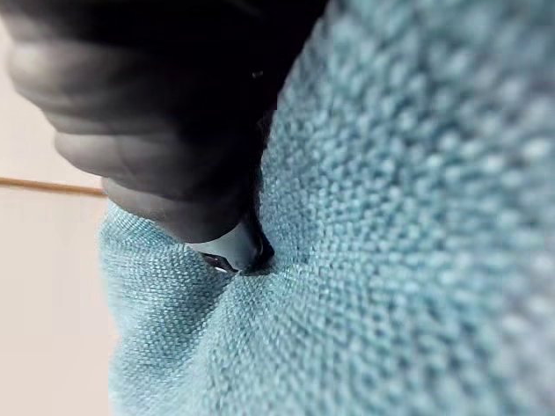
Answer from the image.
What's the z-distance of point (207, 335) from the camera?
9 cm, roughly.
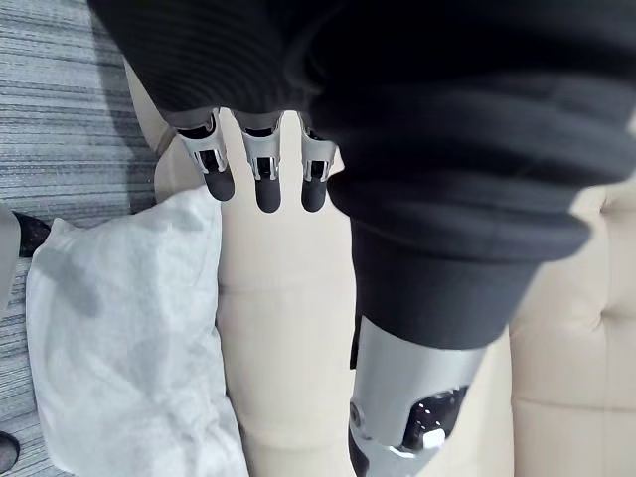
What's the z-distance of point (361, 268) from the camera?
7 cm, roughly.
